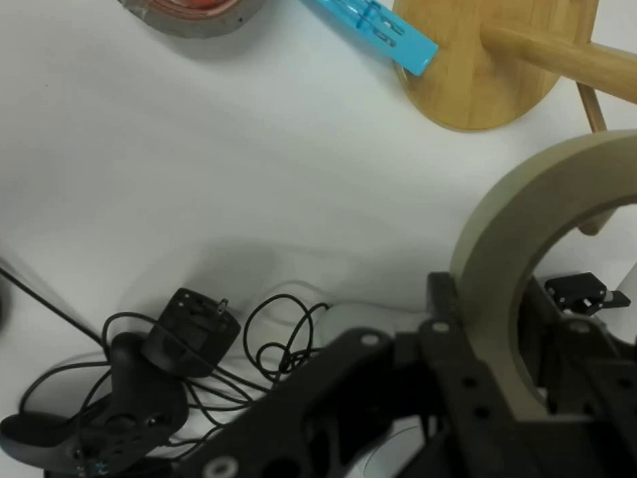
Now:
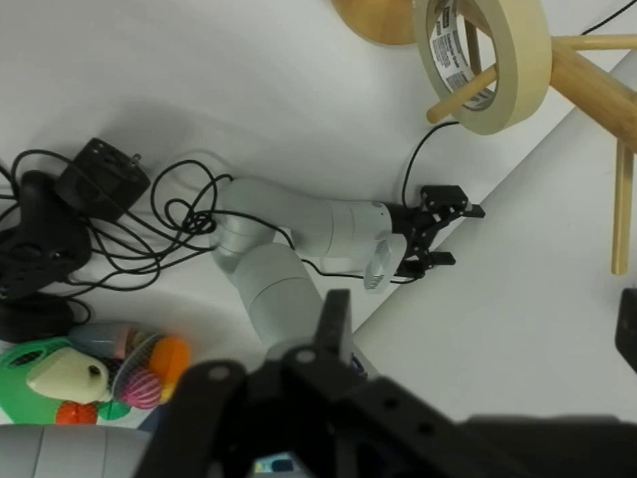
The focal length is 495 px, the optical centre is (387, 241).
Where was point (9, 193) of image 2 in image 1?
[103, 359]
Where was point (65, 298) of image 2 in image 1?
[172, 460]
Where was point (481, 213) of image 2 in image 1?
[625, 302]
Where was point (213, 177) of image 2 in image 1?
[307, 309]
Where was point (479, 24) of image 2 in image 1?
[609, 84]
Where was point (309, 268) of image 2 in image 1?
hidden
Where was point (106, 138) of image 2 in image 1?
[192, 286]
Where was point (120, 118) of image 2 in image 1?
[204, 263]
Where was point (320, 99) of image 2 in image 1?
[413, 203]
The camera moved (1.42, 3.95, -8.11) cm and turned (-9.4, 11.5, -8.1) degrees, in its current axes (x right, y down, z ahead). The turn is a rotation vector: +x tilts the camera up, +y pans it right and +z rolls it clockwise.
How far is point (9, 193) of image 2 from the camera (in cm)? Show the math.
Same point in image 1: (103, 359)
Lens distortion: small
With the camera's turn undone = (103, 359) rotated by (9.4, -11.5, 8.1) degrees = (-51, 233)
Shift in x = -51 - 9 = -60 px
Pixels from centre = -51 - 387 = -438 px
Depth = (focal length * move right - pixels from centre * move ahead) / shift = (495 * 1.42 - (-438) * (-8.11)) / (-60) = (702.9 - 3552.18) / (-60) = -2849.28 / (-60) = 47.5 cm
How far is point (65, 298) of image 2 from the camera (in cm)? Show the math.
Same point in image 1: (172, 460)
Lens distortion: small
With the camera's turn undone = (172, 460) rotated by (9.4, -11.5, 8.1) degrees = (31, 348)
Shift in y = 348 - 298 = 50 px
Pixels from centre = 348 - 241 = 107 px
Depth = (focal length * move down - pixels from centre * move ahead) / shift = (495 * 3.95 - 107 * (-8.11)) / 50 = (1955.25 - (-867.77)) / 50 = 2823.02 / 50 = 56.5 cm
